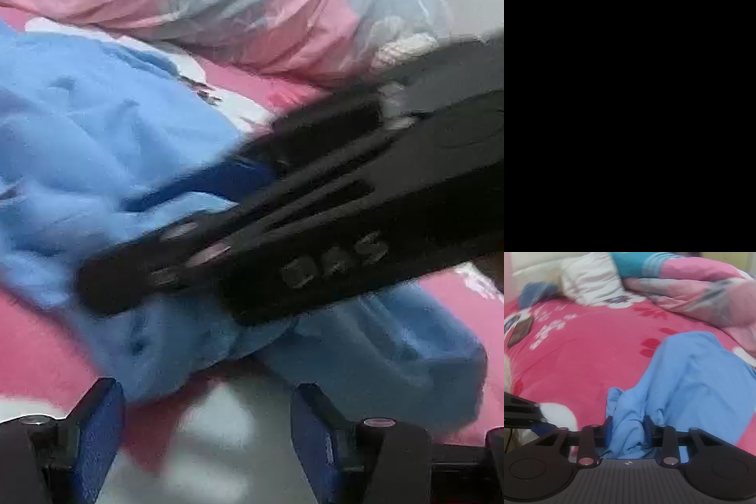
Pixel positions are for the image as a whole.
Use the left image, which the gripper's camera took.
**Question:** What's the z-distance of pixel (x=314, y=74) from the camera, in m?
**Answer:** about 0.748m

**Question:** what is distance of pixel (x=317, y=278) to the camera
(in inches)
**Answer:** about 4.5in

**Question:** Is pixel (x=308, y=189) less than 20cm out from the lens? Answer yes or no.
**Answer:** yes

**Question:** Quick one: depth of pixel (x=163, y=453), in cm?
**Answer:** about 15.6cm

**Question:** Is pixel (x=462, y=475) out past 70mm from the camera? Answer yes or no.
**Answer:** yes

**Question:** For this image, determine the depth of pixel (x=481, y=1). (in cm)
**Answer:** about 161.1cm

